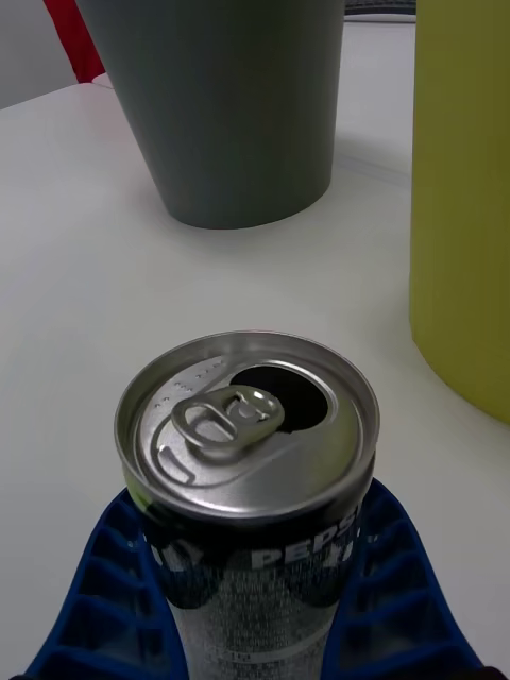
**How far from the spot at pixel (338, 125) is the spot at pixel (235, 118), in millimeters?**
Somewhere around 226 millimeters.

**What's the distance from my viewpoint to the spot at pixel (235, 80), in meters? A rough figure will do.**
Roughly 0.25 meters.

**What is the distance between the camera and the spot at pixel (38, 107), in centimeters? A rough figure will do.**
Approximately 70 centimeters.

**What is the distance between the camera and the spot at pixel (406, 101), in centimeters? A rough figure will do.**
I'd say 47 centimeters.

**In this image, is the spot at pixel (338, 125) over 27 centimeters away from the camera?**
Yes.

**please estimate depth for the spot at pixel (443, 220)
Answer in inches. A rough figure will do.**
It's 6 inches away.

